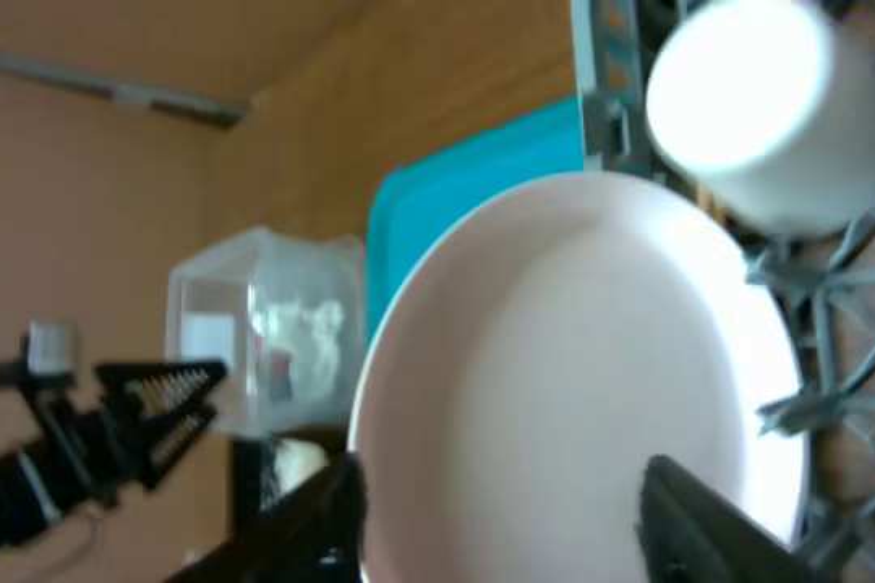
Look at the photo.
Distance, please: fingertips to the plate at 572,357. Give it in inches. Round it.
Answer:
Approx. 4 in.
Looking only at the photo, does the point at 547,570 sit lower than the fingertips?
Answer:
Yes.
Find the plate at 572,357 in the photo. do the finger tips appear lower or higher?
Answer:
Lower.
